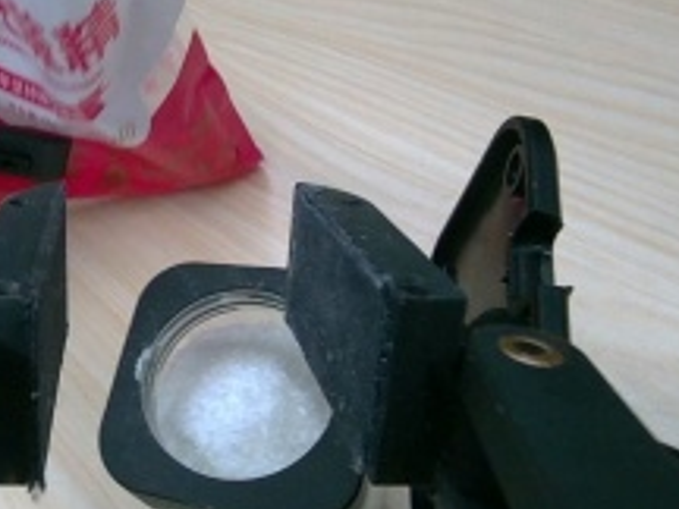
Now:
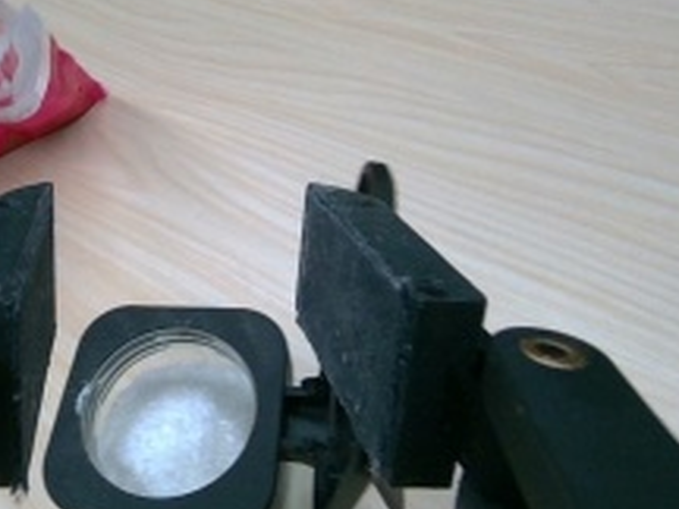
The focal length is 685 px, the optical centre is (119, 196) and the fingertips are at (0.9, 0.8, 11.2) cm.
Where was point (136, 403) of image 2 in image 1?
[199, 367]
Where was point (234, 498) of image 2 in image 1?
[311, 485]
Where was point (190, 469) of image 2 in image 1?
[258, 444]
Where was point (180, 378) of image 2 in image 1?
[247, 341]
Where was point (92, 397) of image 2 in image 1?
[152, 362]
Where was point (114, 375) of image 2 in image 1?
[175, 337]
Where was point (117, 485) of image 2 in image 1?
[180, 460]
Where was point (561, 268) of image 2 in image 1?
[677, 232]
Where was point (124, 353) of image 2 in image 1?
[186, 315]
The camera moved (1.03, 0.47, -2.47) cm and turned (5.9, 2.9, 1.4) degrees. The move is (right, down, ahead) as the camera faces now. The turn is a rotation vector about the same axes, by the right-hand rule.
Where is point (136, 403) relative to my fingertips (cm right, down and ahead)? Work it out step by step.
Match in image 1: (199, 367)
Lens distortion: small
With the camera's turn undone = (199, 367) rotated by (-5.9, -2.9, -1.4) degrees = (171, 441)
Disparity in y = 441 − 403 = 38 px
Pixels from centre = 441 − 196 = 245 px
Depth = (focal length × move down − pixels from centre × move ahead) / disparity = (685 × 0.47 − 245 × (-2.47)) / 38 = (321.95 − (-605.15)) / 38 = 927.1 / 38 = 24.4 cm
Right of the camera = (x − centre x) × depth / focal length = (136 − 119) × 24.4 / 685 = 0.6 cm
Down from the camera = (y − centre y) × depth / focal length = (403 − 196) × 24.4 / 685 = 7.4 cm
From the fingertips = (right, down, depth) − fingertips = (0.6, 7.4, 24.4) − (0.9, 0.8, 11.2) = (-0.3, 6.6, 13.2) cm
Between the fingers? no
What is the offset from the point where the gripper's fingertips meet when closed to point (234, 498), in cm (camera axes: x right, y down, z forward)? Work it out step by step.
Match in image 1: (311, 485)
Lens distortion: small
With the camera's turn undone = (311, 485) rotated by (-5.9, -2.9, -1.4) degrees = (291, 563)
Disparity in y = 563 − 498 = 65 px
Pixels from centre = 563 − 196 = 367 px
Depth = (focal length × move down − pixels from centre × move ahead) / disparity = (685 × 0.47 − 367 × (-2.47)) / 65 = (321.95 − (-906.49)) / 65 = 1228.44 / 65 = 18.9 cm
Right of the camera = (x − centre x) × depth / focal length = (234 − 119) × 18.9 / 685 = 3.2 cm
Down from the camera = (y − centre y) × depth / focal length = (498 − 196) × 18.9 / 685 = 8.3 cm
From the fingertips = (right, down, depth) − fingertips = (3.2, 8.3, 18.9) − (0.9, 0.8, 11.2) = (2.3, 7.5, 7.7) cm
Between the fingers? no
